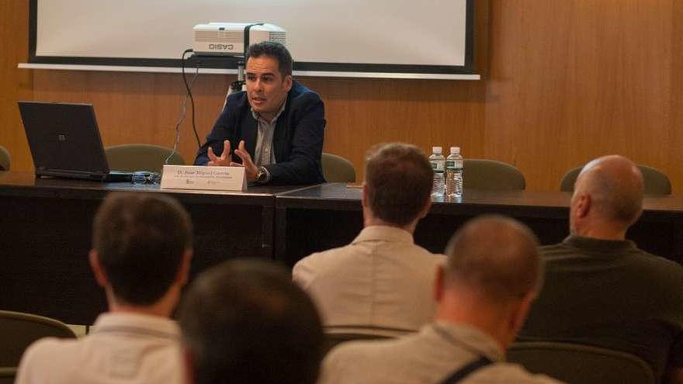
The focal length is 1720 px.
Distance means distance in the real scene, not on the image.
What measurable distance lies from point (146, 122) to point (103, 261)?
8.56 meters

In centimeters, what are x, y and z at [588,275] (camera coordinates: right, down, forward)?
(56, 19, 391)

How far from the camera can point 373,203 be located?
4142mm

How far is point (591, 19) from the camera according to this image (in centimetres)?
1012

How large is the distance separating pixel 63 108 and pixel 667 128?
15.4ft

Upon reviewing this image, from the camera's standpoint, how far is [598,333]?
3.87m

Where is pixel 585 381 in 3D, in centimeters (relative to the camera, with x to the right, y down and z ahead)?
(49, 38, 342)

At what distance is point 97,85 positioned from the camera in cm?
1108

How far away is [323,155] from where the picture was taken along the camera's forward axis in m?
8.48

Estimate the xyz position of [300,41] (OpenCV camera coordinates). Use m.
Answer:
(-0.25, -0.91, 10.40)

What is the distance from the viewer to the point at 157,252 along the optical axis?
2.53 meters

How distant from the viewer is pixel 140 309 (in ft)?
8.25

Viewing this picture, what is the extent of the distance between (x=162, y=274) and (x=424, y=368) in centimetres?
44

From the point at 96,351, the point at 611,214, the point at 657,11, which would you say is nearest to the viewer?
the point at 96,351

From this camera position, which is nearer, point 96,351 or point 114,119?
point 96,351

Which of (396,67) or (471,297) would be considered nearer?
(471,297)

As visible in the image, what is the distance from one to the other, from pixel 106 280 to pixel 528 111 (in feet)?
26.1

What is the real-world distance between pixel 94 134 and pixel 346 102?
173 inches

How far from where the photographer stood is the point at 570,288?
3.91 metres

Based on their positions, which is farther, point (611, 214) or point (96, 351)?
point (611, 214)

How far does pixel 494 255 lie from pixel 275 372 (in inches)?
38.1

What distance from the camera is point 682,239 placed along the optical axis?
5.44m

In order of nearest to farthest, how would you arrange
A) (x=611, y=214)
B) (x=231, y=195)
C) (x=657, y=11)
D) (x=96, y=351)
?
(x=96, y=351), (x=611, y=214), (x=231, y=195), (x=657, y=11)
